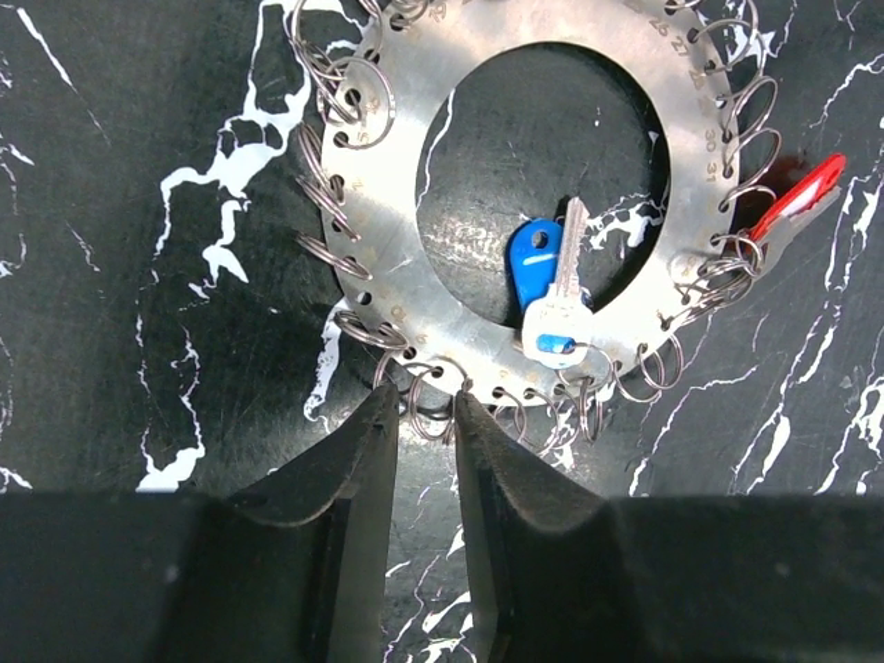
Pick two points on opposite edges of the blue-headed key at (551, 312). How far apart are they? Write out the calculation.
True span ~ 4.8 cm
Endpoints: (548, 220), (554, 367)
Span in pixels = sqrt((554 - 548)**2 + (367 - 220)**2) = 147 px
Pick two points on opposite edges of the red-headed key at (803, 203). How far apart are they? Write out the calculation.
True span ~ 4.2 cm
Endpoints: (761, 249), (845, 159)
Span in pixels = sqrt((845 - 761)**2 + (249 - 159)**2) = 123 px
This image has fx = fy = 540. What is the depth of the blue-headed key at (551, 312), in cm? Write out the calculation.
Depth = focal length * true span / span in pixels = 540 * 4.8 / 147 = 17.6 cm
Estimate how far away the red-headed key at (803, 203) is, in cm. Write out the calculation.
Depth = focal length * true span / span in pixels = 540 * 4.2 / 123 = 18.4 cm
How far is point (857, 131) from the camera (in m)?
0.202
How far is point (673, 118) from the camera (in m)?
0.171
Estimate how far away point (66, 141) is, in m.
0.131
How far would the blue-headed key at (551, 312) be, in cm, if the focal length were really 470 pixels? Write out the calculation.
Depth = focal length * true span / span in pixels = 470 * 4.8 / 147 = 15.3 cm
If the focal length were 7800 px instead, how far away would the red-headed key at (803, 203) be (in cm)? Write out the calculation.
Depth = focal length * true span / span in pixels = 7800 * 4.2 / 123 = 266.3 cm
